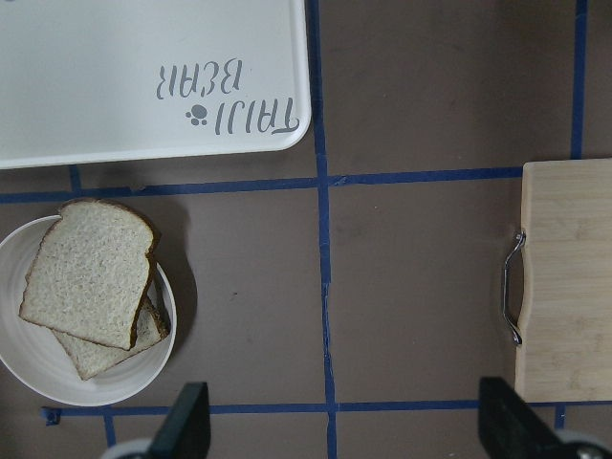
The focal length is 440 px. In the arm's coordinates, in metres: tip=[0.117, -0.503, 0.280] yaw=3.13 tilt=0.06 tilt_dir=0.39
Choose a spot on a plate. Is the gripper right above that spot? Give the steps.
Plate: at (39, 373)
Going straight down, the gripper lands at: (337, 254)
Error right in the image: about -0.313 m
Error up in the image: about -0.125 m
Image right, in the arm's axes = (cos(yaw), sin(yaw)) = (cos(3.13), sin(3.13)) = (-1.000, 0.012)
Image up, in the arm's axes = (-sin(yaw), cos(yaw)) = (-0.012, -1.000)
Move = error right * image right + error up * image up = -0.313 * (-1.000, 0.012) + (-0.125) * (-0.012, -1.000) = (0.315, 0.121) m
New position = tip + move = (0.117, -0.503) + (0.315, 0.121) = (0.432, -0.382) m
Length of the move = sqrt(0.315^2 + 0.121^2) = 0.337 m
Lined up (within 0.02 m)? 0.337 >= 0.02, so no
